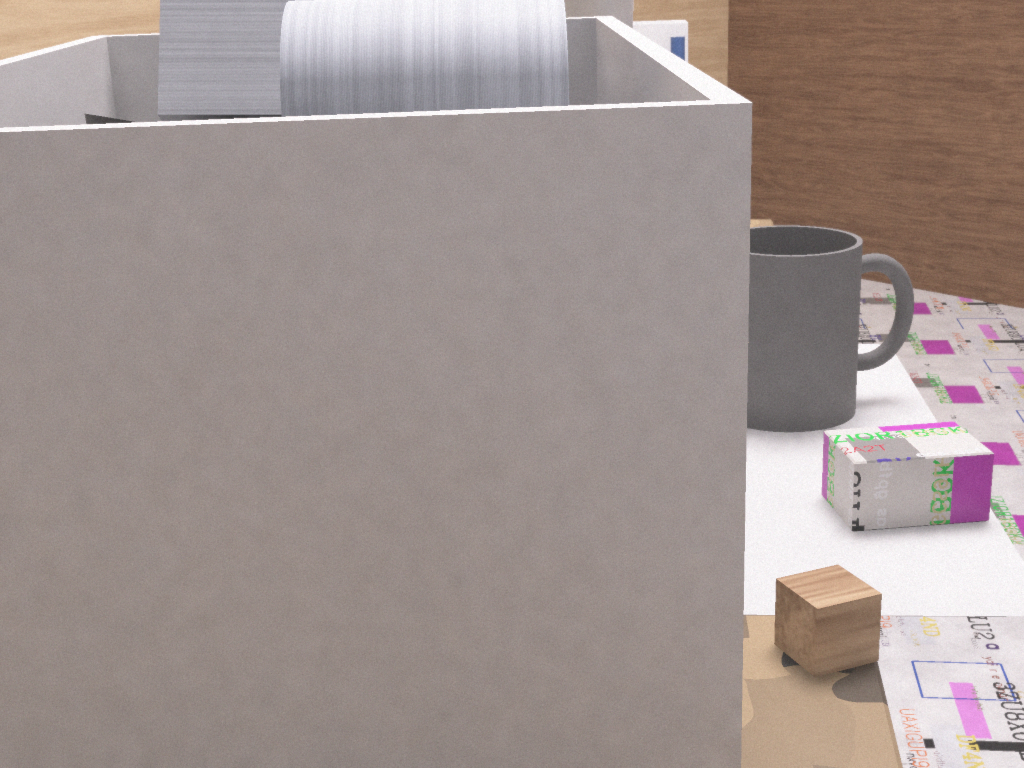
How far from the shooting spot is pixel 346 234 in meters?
0.348

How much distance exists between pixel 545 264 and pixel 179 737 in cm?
16.9

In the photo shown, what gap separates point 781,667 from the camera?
51.6cm

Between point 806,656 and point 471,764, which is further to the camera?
point 806,656

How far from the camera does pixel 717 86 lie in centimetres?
37.7

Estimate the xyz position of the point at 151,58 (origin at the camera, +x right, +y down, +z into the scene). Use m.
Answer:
(-0.179, -0.162, 0.695)

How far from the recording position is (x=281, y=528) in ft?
1.219

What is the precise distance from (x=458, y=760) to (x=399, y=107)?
0.212 metres

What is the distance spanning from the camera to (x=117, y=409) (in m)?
0.360

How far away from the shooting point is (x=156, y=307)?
13.87 inches

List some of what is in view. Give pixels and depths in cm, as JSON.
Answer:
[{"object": "cube", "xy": [827, 620], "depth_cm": 50.3}, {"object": "mug", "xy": [812, 325], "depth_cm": 73.5}]

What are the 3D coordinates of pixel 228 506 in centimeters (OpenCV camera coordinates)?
(-7.5, 3.2, 36.9)

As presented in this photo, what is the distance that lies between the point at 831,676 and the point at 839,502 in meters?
0.146

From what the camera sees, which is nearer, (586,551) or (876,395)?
(586,551)

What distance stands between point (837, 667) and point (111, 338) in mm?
294

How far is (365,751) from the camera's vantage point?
393 millimetres

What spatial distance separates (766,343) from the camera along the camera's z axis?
0.741 meters

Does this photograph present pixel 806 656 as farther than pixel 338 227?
Yes
